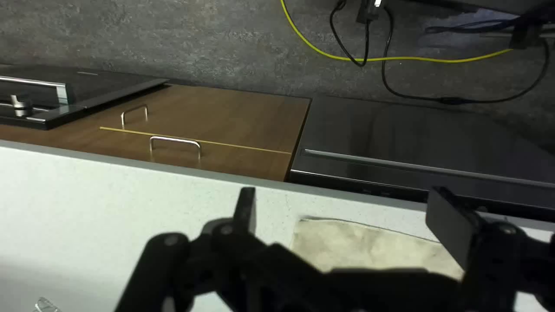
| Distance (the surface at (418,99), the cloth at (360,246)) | 36 inches |
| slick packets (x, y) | Not in this picture |
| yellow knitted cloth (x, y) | Not in frame |
